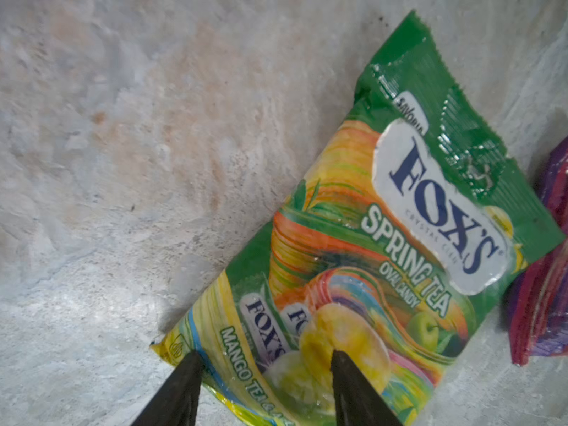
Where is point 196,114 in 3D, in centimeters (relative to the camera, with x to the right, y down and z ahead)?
(-3.9, -4.0, 10.4)

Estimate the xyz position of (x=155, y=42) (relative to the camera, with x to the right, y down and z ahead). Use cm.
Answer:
(-5.3, -6.5, 9.7)

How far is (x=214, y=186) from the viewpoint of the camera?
10.9cm

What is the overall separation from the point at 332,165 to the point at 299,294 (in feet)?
0.18

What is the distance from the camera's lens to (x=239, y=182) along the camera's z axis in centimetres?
11.2

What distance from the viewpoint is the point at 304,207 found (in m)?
0.10

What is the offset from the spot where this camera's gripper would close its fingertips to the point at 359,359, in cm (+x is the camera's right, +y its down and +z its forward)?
(3.7, 0.2, 0.7)

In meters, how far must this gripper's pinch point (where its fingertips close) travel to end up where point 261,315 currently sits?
0.02

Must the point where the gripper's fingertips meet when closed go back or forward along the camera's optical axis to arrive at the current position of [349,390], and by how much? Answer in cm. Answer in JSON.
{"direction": "back", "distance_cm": 2.0}

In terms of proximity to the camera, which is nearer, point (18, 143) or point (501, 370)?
point (18, 143)

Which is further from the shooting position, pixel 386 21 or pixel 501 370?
pixel 501 370

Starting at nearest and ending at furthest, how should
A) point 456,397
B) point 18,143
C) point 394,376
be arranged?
point 18,143
point 394,376
point 456,397

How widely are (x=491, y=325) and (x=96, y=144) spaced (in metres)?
0.25

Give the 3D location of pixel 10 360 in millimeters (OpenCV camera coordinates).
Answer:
(-120, 60, 93)

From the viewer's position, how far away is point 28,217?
0.296 feet

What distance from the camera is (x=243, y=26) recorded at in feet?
0.35

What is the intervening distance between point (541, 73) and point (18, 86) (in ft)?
0.85

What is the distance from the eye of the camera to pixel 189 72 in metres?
0.10

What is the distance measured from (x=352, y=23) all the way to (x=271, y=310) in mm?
128

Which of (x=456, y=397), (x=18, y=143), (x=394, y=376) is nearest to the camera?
(x=18, y=143)

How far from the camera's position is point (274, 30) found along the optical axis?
0.359 feet

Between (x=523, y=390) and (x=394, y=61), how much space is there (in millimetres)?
240

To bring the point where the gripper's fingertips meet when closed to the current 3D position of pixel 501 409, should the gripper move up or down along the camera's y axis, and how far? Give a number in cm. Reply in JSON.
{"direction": "down", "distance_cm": 8.2}

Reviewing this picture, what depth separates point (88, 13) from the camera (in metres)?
0.09

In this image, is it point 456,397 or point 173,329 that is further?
point 456,397

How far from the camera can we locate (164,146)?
102 mm

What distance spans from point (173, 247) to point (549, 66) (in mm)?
230
